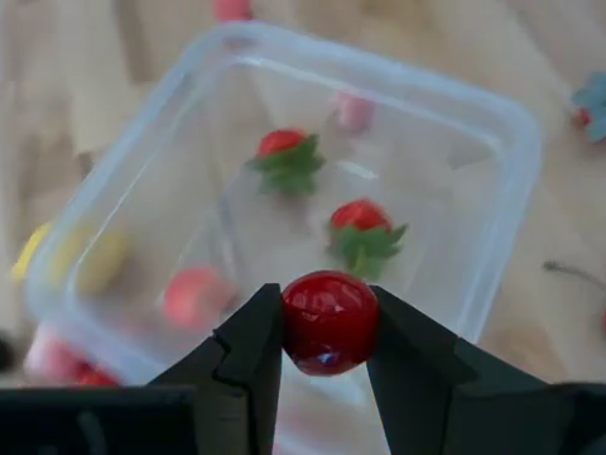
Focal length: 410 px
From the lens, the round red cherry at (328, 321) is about 0.088 m away.
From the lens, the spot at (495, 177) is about 0.238 m away.
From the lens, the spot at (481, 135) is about 0.249 m away.
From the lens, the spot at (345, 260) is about 0.216 m away.
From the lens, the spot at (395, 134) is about 0.255 m away.
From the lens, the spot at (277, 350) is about 0.085 m away.
